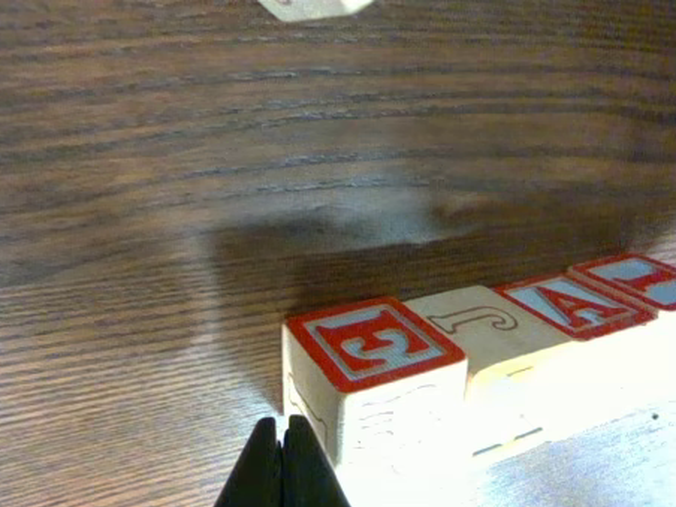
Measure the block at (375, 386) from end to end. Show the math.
True span ≈ 4.0 cm
Edges: (285, 391), (464, 382)
Span in pixels = √((464 - 285)² + (391 - 382)²) = 179 px
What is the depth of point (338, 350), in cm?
10.1
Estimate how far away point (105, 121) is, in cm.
8.2
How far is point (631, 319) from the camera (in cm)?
11.6
